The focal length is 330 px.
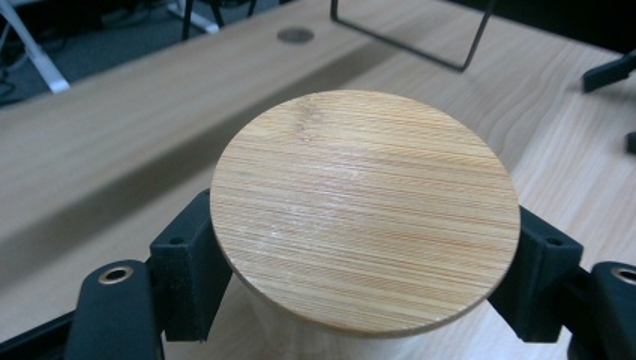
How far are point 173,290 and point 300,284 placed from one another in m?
0.031

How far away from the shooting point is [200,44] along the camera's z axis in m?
0.430

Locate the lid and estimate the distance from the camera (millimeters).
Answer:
(363, 204), 76 millimeters

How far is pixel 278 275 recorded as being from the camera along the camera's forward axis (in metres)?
0.065

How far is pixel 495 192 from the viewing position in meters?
0.078

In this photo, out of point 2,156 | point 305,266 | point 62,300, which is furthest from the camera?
point 2,156

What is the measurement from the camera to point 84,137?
1.002ft

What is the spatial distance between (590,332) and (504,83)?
0.423 metres

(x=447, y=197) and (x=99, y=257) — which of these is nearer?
(x=447, y=197)

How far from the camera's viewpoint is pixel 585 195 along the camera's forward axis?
11.24 inches

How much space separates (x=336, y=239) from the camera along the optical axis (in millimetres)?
70

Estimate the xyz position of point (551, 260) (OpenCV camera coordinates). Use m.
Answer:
(0.052, 0.018, 0.071)

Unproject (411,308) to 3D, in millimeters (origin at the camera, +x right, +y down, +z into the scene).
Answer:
(17, 24, 61)

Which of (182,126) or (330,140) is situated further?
(182,126)

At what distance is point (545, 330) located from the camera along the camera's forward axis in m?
0.077

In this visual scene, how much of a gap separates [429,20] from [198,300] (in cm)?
58.0

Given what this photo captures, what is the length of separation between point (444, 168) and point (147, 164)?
27.4cm

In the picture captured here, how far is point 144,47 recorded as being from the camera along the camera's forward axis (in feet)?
5.256
